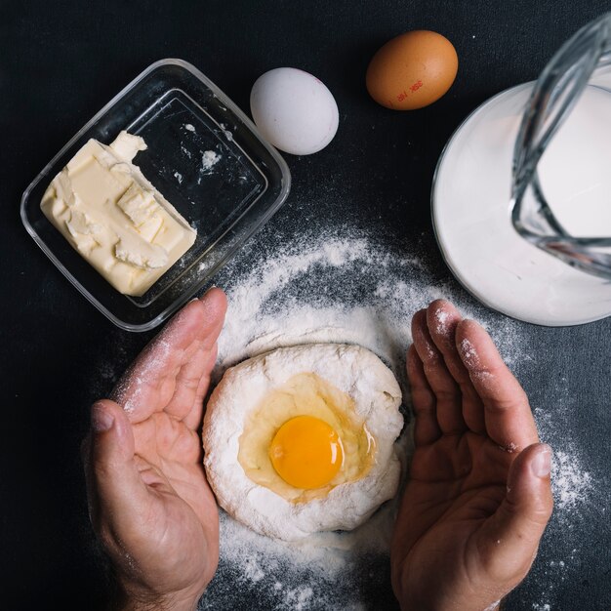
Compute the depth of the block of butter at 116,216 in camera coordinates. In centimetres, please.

Roughly 58.3 centimetres.

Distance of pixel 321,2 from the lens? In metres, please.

Pixel 321,2 sits about 0.611 metres away.

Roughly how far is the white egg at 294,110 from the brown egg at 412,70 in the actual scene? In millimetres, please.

The distance is about 73 millimetres.

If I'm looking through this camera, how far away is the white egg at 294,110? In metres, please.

Roughly 0.568 metres.

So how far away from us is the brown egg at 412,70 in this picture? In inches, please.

Its depth is about 22.3 inches.

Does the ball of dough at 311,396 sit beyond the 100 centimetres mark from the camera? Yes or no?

no

